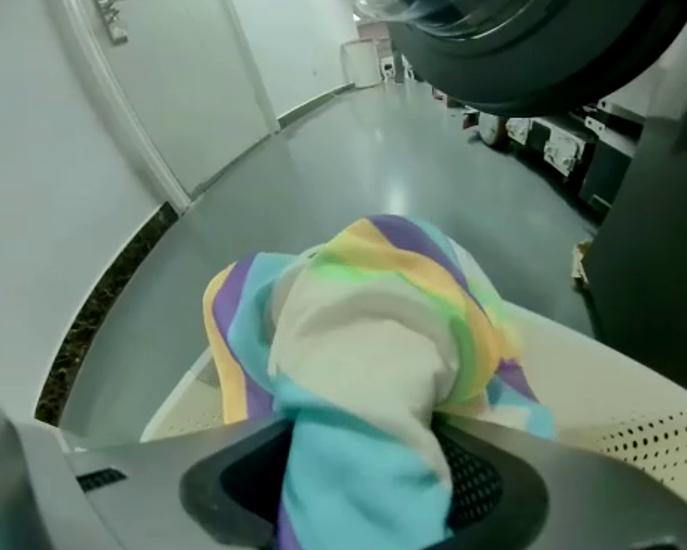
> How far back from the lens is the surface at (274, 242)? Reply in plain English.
The range from the camera to the surface at (274, 242) is 53.3 cm.
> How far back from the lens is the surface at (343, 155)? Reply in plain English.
The range from the camera to the surface at (343, 155) is 82.7 cm.
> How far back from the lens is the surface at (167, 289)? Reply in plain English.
The range from the camera to the surface at (167, 289) is 54.5 cm.
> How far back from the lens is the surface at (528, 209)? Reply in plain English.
The range from the camera to the surface at (528, 209) is 40.1 cm.
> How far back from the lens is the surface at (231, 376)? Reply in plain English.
The range from the camera to the surface at (231, 376) is 13.1 cm.
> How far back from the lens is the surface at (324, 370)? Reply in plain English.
The range from the camera to the surface at (324, 370) is 8.9 cm.
